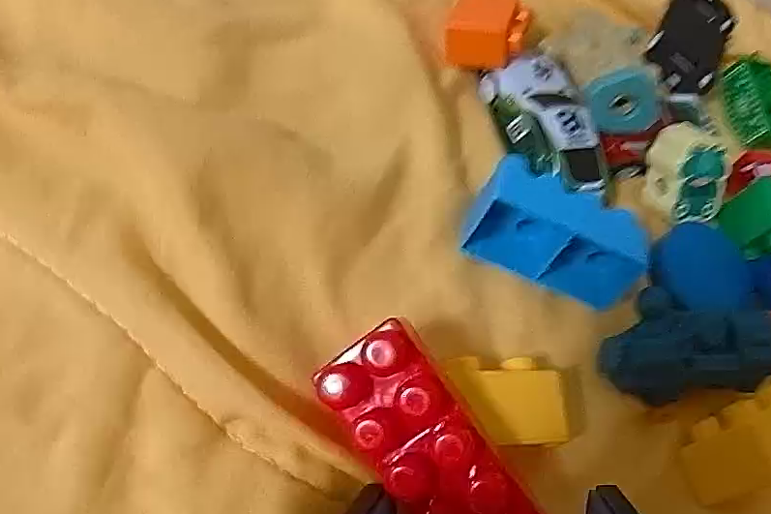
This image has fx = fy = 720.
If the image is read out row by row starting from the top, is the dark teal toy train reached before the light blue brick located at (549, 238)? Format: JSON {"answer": "no"}
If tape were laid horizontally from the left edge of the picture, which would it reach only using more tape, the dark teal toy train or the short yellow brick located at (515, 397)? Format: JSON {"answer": "the dark teal toy train"}
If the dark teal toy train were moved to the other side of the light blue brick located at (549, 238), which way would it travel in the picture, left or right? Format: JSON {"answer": "left"}
